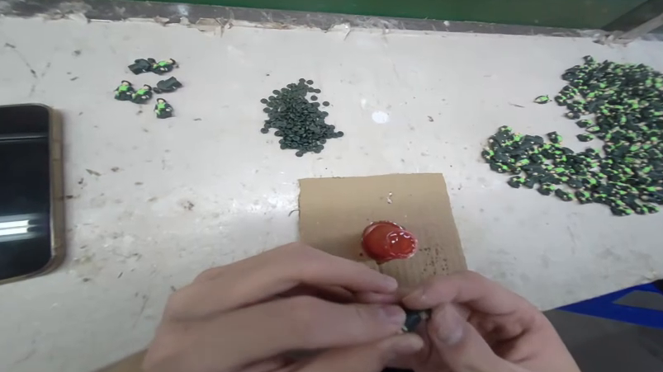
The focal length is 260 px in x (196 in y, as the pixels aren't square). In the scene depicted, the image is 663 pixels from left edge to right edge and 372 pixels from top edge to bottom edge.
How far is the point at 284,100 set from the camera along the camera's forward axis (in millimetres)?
238

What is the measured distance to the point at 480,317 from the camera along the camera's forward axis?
0.479 feet

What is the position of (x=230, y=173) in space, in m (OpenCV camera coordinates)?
(-0.085, -0.014, 0.215)

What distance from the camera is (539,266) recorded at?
0.840 ft

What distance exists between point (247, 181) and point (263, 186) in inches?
0.59

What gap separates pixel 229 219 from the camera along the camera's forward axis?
0.683 feet

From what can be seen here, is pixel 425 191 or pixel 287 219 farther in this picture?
pixel 425 191

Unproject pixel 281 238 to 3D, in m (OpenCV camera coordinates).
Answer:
(-0.041, 0.054, 0.217)

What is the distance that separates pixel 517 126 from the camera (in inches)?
11.48

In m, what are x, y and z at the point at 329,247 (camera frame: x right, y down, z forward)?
(-0.002, 0.065, 0.222)

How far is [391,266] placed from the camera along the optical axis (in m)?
0.226

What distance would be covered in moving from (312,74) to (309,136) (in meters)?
0.096

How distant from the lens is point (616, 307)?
0.819 meters

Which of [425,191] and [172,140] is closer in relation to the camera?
[172,140]

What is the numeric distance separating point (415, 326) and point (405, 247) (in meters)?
0.088

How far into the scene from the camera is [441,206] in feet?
0.811

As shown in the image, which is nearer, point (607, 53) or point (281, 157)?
point (281, 157)

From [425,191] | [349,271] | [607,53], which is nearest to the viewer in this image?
[349,271]

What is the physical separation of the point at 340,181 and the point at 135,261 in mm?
171

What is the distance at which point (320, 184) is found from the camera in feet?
0.754

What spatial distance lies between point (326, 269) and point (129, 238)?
16.6 cm

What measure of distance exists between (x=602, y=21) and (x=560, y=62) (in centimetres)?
24.4

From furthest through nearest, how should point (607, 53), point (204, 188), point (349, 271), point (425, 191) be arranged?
point (607, 53), point (425, 191), point (204, 188), point (349, 271)
